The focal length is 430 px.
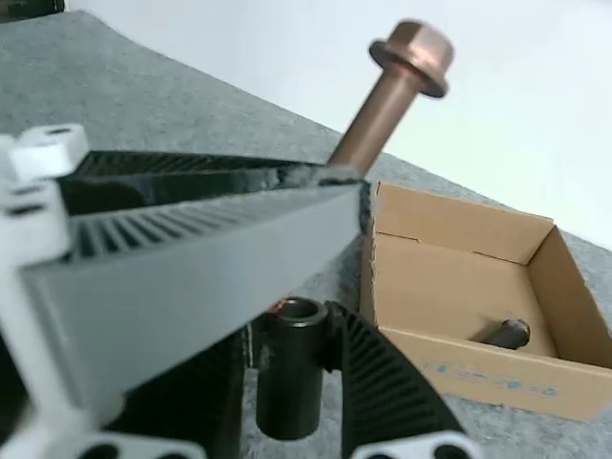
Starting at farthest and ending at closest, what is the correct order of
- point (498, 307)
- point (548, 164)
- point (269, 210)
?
point (548, 164) > point (498, 307) > point (269, 210)

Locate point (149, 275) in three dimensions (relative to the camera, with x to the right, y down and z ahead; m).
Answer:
(-0.025, 0.007, 0.065)

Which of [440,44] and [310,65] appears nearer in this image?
[440,44]

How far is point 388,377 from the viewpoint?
0.305 ft

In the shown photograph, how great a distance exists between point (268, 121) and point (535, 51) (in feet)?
0.941

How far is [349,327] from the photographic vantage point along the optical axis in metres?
0.113

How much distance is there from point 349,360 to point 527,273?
1.068 ft

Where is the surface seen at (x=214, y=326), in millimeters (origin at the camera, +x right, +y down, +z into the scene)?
(-17, 17, 74)

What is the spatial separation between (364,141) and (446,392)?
217 millimetres

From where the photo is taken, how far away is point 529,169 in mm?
434

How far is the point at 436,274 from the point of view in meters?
0.354

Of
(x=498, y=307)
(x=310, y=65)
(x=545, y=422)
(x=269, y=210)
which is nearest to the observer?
(x=269, y=210)

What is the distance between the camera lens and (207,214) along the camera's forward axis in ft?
0.269

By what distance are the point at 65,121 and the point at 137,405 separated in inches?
17.31

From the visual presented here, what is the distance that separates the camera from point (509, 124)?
1.392 ft

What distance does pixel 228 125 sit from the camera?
1.611 ft

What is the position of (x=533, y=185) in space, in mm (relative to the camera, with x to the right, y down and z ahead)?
(220, -45, 439)

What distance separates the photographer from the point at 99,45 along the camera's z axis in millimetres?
599

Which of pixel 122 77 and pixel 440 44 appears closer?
pixel 440 44

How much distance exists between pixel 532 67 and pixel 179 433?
426 millimetres

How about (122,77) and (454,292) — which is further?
(122,77)

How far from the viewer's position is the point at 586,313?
295 millimetres

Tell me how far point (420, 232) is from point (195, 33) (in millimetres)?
410
